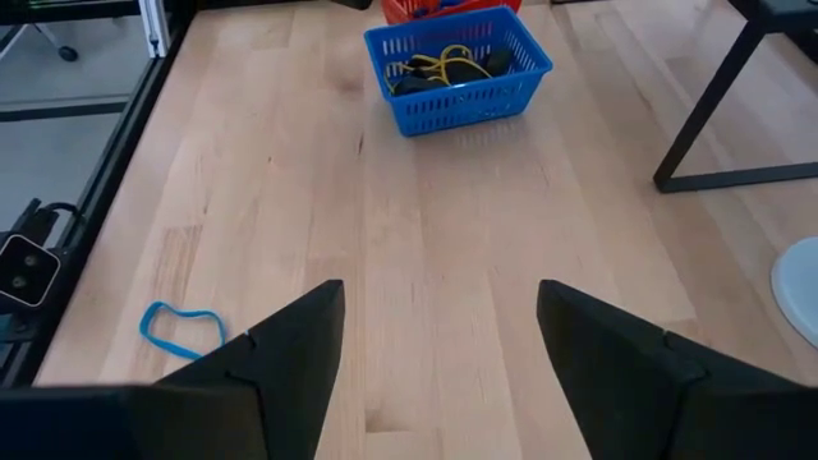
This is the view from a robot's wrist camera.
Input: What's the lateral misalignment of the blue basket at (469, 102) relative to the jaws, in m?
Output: right by 0.045 m
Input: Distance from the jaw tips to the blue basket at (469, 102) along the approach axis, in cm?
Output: approximately 29.9 cm
